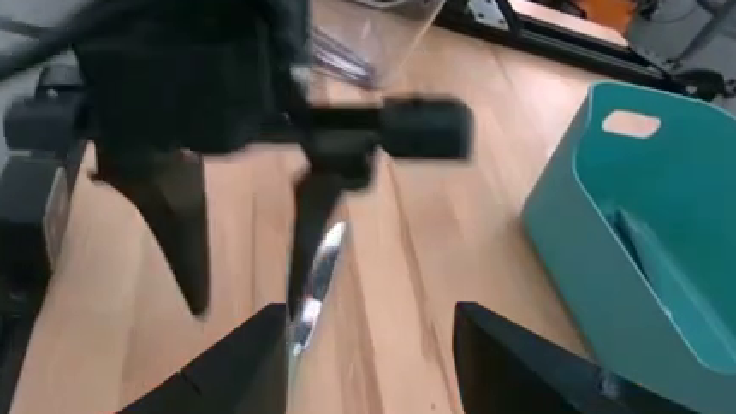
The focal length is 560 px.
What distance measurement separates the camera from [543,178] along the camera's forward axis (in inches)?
17.32

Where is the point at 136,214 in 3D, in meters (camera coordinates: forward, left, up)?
(0.320, 0.140, -0.005)

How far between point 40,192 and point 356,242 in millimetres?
197

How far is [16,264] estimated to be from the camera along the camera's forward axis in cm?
25.2

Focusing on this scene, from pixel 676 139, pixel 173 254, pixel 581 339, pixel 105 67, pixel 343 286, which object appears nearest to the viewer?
pixel 105 67

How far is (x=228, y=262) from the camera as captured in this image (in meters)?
0.322

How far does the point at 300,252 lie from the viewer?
23.4cm

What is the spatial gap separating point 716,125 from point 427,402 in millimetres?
348

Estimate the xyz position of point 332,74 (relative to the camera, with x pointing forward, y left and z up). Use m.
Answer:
(0.517, 0.034, 0.123)

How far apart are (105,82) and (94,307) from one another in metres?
0.150

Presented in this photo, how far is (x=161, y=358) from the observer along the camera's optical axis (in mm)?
264

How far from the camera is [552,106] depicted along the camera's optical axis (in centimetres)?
63.8

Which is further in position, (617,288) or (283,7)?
(617,288)

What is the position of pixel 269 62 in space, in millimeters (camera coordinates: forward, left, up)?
(178, 32, 47)

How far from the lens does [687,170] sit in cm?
49.5

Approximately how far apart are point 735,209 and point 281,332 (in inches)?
19.74

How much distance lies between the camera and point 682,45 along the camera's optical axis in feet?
12.120

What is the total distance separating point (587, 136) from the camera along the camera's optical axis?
1.495ft

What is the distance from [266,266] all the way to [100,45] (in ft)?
0.631

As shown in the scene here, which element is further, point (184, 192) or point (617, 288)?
point (617, 288)

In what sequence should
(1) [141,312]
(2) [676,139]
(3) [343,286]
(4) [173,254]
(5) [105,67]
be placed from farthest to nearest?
1. (2) [676,139]
2. (3) [343,286]
3. (1) [141,312]
4. (4) [173,254]
5. (5) [105,67]

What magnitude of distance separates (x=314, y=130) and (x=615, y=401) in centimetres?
16.4

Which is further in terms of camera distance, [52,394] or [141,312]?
[141,312]
